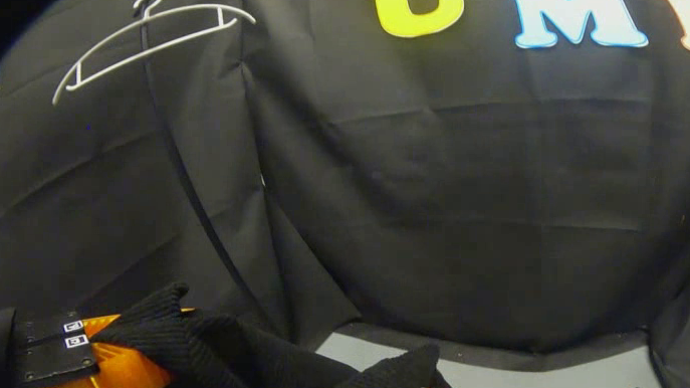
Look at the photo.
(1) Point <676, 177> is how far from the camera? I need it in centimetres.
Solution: 47.1
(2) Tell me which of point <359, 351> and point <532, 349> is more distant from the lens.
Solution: point <359, 351>
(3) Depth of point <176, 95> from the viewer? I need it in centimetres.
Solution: 86.8
